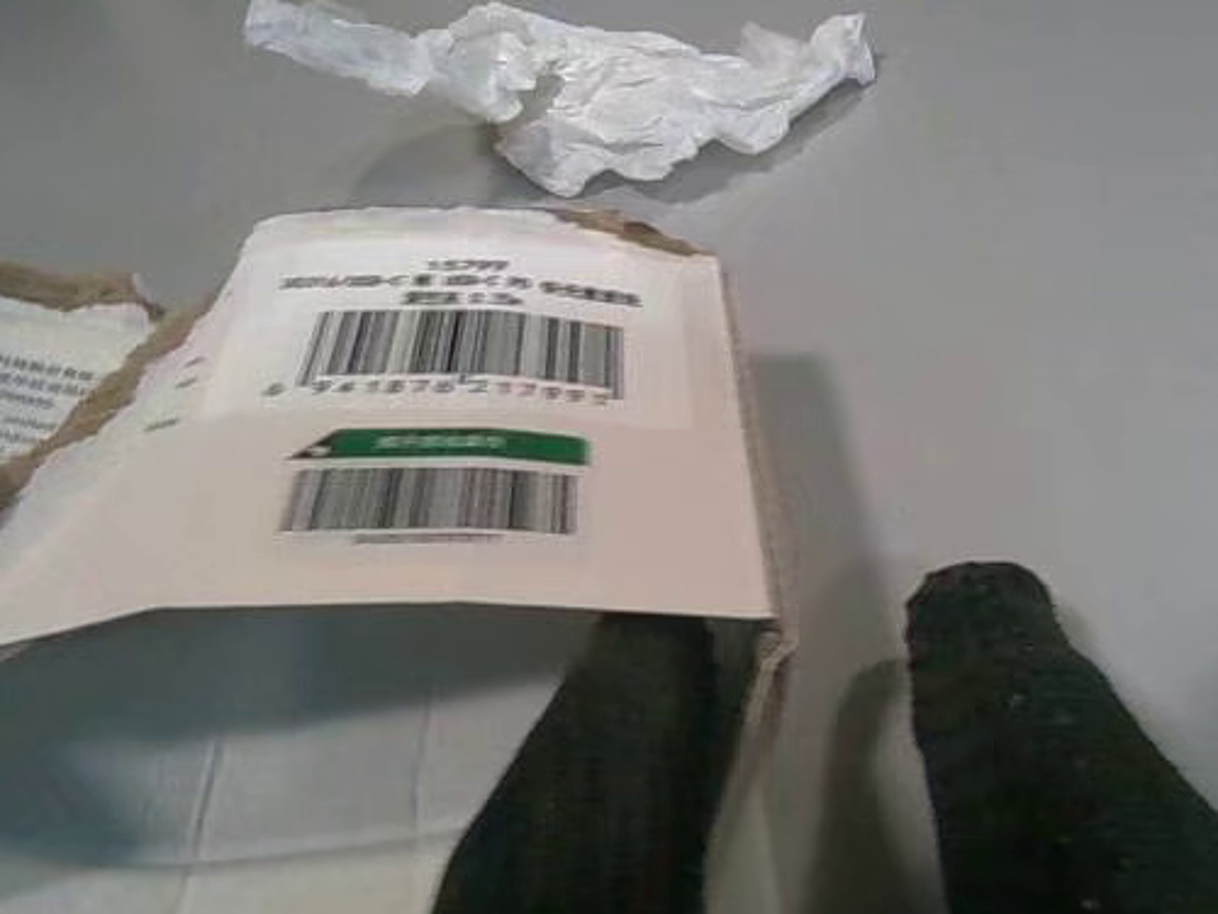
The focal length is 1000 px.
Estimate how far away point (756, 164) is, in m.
0.18
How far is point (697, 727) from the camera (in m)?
0.08
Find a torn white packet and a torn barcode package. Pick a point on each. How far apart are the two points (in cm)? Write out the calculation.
Torn white packet: at (588, 101), depth ≈ 18.5 cm
Torn barcode package: at (420, 405), depth ≈ 11.0 cm
Gap across the image ≈ 6.9 cm
Depth gap = 18.5 - 11.0 = 7.5 cm
Distance = √(gap across the image² + depth gap²) = √(6.9² + 7.5²) = 10.2 cm
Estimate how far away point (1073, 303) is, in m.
0.13
